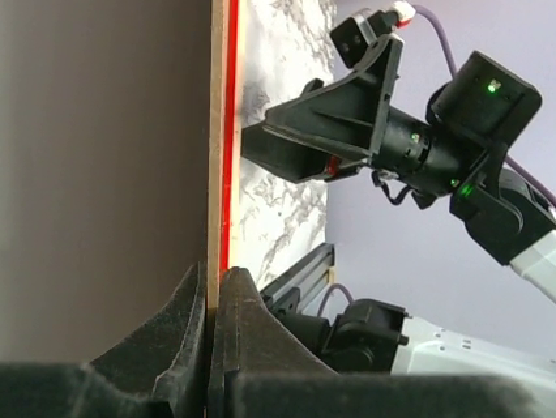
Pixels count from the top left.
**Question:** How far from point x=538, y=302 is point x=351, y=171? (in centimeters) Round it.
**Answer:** Around 54 centimeters

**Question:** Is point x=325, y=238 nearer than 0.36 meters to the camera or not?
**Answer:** No

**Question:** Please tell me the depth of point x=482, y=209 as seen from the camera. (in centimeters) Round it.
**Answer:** Around 45 centimeters

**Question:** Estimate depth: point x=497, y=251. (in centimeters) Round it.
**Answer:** Around 47 centimeters

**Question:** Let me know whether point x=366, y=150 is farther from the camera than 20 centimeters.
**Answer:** Yes

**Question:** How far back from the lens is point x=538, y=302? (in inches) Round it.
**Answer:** Around 32 inches

